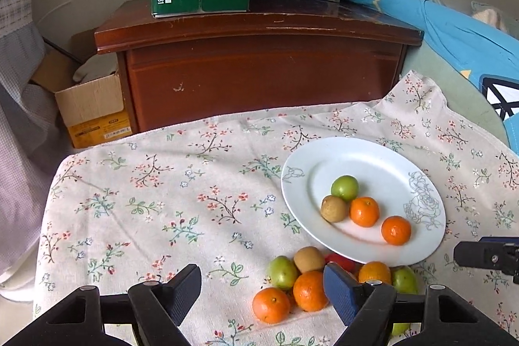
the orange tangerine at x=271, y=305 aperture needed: 3.1 centimetres
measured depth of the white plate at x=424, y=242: 27.4 centimetres
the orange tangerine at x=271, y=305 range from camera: 21.4 centimetres
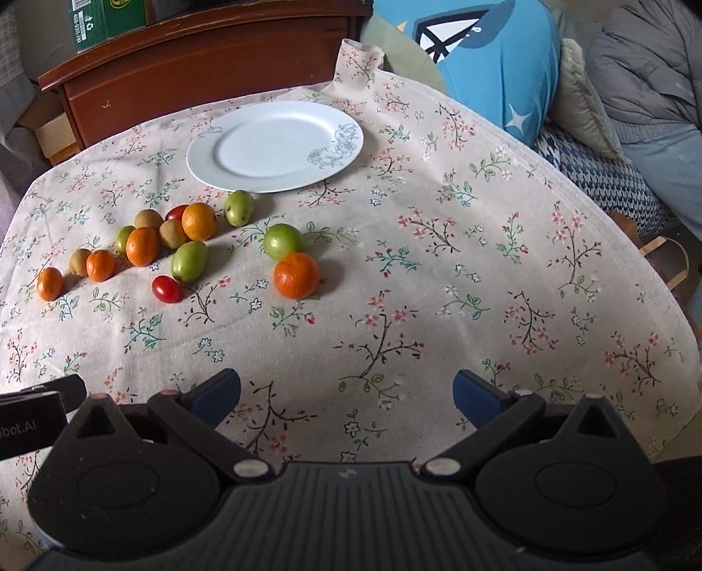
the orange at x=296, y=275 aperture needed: 3.3 centimetres
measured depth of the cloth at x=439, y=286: 24.2 centimetres
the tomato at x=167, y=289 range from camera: 21.8 centimetres
